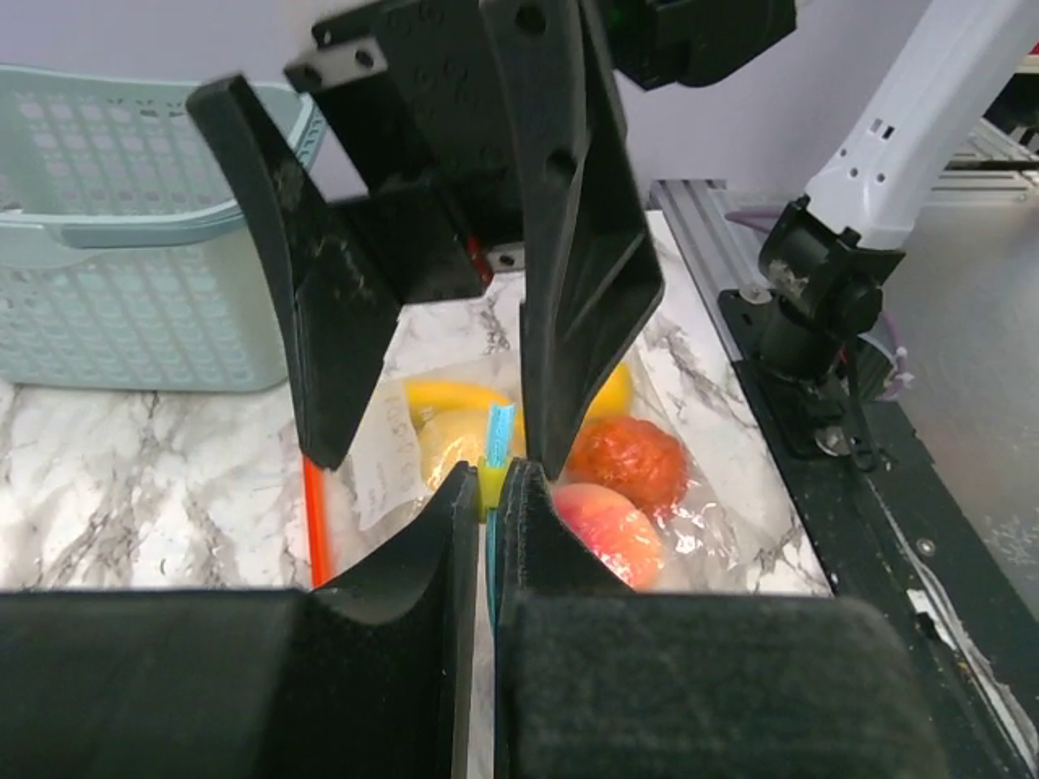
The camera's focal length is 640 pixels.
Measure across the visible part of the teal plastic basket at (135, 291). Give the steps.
Real size ≈ 23.4 cm
Edges: (142, 81), (142, 388)
Apparent size = 388 - 81 = 307 px
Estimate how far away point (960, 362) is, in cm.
57.6
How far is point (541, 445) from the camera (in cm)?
16.6
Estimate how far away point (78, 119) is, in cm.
49.4
